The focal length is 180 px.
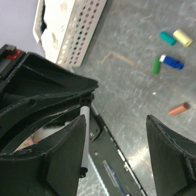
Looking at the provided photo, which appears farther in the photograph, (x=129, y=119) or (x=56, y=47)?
(x=56, y=47)

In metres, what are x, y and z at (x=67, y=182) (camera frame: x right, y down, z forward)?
(-0.016, 0.045, 0.096)

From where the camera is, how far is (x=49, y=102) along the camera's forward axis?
172mm

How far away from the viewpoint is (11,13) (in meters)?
0.554

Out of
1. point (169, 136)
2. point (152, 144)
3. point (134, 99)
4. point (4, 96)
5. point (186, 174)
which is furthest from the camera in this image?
point (134, 99)

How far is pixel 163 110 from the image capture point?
1.014 ft

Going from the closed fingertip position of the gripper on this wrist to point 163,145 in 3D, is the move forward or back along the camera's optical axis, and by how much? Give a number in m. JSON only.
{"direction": "back", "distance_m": 0.060}

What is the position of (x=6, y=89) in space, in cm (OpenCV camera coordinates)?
(-7.5, -0.7, 15.5)

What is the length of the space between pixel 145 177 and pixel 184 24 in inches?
11.64

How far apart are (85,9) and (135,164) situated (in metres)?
0.362

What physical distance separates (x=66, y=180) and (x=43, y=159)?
0.034 meters

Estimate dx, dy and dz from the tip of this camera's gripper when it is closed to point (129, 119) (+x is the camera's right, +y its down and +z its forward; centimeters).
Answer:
(5.3, 2.9, 23.1)

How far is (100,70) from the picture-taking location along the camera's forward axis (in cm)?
45.3

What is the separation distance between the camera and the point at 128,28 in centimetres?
36.6

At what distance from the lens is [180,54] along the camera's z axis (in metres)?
0.276

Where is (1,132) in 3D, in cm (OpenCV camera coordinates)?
(-7.2, 2.6, 14.0)

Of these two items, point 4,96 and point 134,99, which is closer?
point 4,96

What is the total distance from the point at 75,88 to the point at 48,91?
2.7 centimetres

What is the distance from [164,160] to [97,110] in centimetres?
38.5

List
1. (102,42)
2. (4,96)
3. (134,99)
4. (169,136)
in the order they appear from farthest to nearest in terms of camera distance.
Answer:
1. (102,42)
2. (134,99)
3. (4,96)
4. (169,136)

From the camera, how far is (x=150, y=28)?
1.054ft

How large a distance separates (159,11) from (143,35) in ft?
0.167

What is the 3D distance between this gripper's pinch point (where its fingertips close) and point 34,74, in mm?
96

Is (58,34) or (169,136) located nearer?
(169,136)

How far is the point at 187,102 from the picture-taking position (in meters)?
0.272

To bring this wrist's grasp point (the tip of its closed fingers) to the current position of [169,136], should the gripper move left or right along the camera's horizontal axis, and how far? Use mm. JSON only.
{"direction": "right", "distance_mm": 23}

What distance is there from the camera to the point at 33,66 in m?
0.198
